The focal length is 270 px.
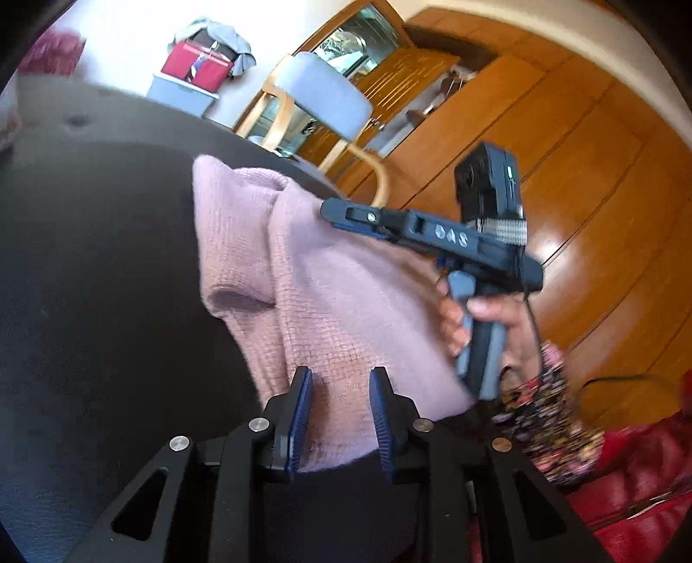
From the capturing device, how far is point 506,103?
100.5 centimetres

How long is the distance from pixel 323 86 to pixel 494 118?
103.6cm

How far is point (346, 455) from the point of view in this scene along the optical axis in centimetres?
11.7

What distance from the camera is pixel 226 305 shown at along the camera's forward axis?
0.13m

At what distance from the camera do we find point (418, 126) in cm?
139.2

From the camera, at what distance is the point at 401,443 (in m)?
0.07

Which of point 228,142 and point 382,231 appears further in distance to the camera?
point 228,142

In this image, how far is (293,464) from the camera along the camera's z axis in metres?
0.07

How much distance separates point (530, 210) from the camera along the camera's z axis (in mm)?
1002

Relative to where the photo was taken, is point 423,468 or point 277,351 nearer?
point 423,468

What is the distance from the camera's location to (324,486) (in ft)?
0.34

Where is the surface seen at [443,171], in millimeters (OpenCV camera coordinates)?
(586, -737, 1291)

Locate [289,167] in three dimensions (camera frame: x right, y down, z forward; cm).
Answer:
(-8.5, -22.8, 40.5)

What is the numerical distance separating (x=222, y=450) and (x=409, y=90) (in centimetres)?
259.7

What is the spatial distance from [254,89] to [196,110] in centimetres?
67.8

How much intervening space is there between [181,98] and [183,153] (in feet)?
6.25

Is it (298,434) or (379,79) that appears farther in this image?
(379,79)

